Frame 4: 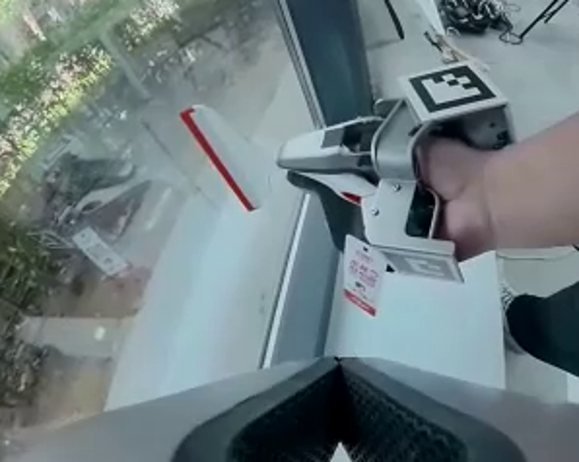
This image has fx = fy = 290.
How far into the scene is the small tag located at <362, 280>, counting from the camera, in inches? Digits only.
10.0
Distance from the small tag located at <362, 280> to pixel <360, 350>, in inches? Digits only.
10.3
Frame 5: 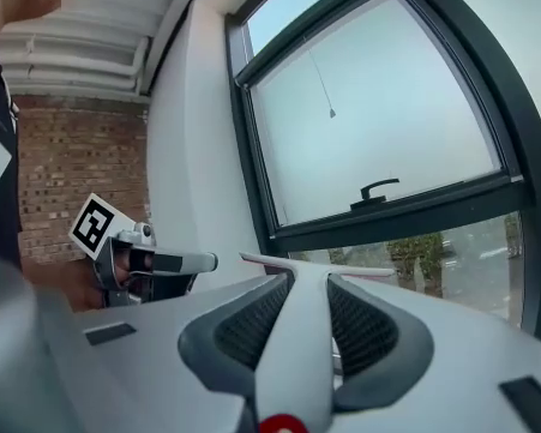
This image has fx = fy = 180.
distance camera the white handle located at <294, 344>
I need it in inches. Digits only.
3.0
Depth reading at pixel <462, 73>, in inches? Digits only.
7.9
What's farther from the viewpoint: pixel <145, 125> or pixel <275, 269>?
pixel <145, 125>
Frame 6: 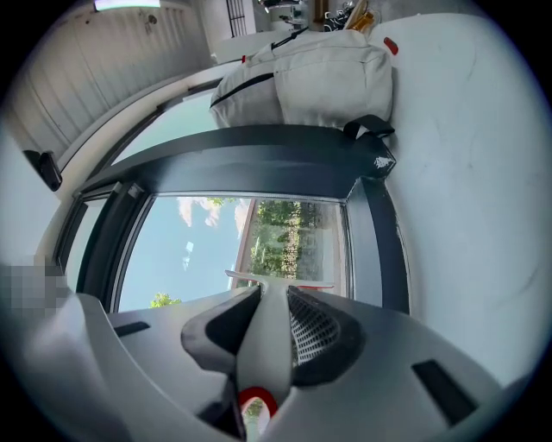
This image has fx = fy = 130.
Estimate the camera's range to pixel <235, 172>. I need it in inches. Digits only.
9.0
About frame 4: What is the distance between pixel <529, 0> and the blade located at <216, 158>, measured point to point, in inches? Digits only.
121.7
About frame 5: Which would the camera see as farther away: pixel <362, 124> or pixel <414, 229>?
pixel <362, 124>
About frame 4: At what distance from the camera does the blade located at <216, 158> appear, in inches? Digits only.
11.5
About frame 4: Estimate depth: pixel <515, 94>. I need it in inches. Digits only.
44.4
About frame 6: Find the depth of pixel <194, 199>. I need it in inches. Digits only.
13.0
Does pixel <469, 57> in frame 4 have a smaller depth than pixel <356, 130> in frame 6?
no
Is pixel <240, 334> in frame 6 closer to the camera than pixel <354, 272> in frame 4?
yes
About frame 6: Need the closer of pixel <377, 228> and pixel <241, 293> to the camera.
pixel <241, 293>
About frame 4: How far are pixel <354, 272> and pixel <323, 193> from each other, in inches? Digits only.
3.1
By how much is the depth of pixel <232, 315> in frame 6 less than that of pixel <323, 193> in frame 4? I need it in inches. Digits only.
8.1
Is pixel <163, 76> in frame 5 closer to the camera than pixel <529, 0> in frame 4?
yes
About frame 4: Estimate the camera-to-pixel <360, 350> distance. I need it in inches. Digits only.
18.1
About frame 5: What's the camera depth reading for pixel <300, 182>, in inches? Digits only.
27.4
